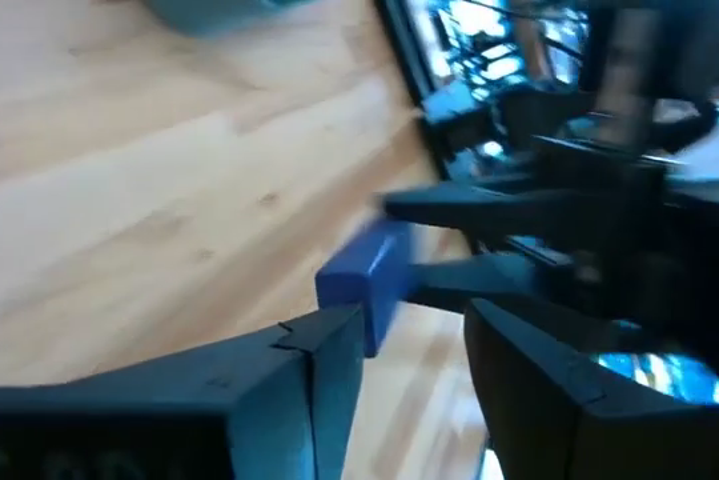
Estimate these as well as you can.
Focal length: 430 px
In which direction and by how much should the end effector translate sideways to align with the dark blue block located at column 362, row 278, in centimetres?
left by 1.2 centimetres
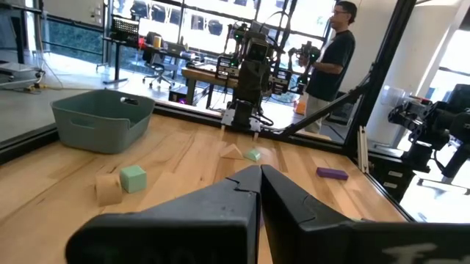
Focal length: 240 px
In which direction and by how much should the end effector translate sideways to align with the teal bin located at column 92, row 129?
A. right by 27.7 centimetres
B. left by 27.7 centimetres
B
